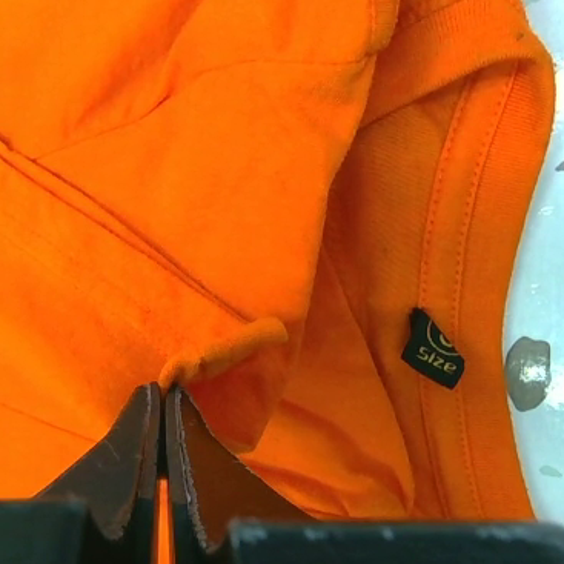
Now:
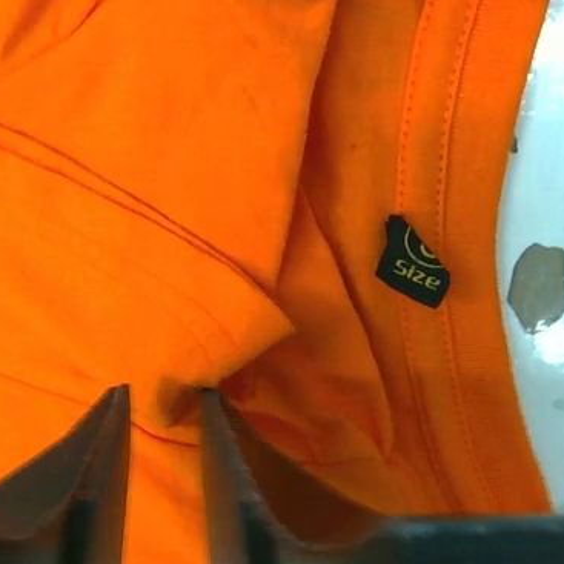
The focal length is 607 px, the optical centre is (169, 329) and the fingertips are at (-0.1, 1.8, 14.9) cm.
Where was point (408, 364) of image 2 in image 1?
[426, 435]
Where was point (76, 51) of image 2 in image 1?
[142, 132]
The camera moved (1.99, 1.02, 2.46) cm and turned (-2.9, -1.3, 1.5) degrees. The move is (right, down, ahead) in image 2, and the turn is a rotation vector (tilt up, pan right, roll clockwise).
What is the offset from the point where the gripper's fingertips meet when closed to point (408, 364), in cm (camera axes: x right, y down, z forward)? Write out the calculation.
In image 1: (426, 435)
Lens distortion: small
Without the rotation = (426, 435) rotated by (2.9, 1.3, -1.5) degrees = (443, 398)
Shift in x = 443 - 408 = 35 px
Pixels from centre = 443 - 169 = 274 px
Depth = (focal length · move right - pixels from centre · move ahead) / shift = (607 · 1.99 - 274 · 2.46) / 35 = (1207.93 - 674.04) / 35 = 533.89 / 35 = 15.3 cm
Right of the camera = (x - centre x) · depth / focal length = (408 - 169) · 15.3 / 607 = 6.0 cm
Down from the camera = (y - centre y) · depth / focal length = (364 - 329) · 15.3 / 607 = 0.9 cm
From the fingertips = (right, down, depth) - fingertips = (6.0, 0.9, 15.3) - (-0.1, 1.8, 14.9) = (6.1, -0.9, 0.4) cm
Between the fingers? no
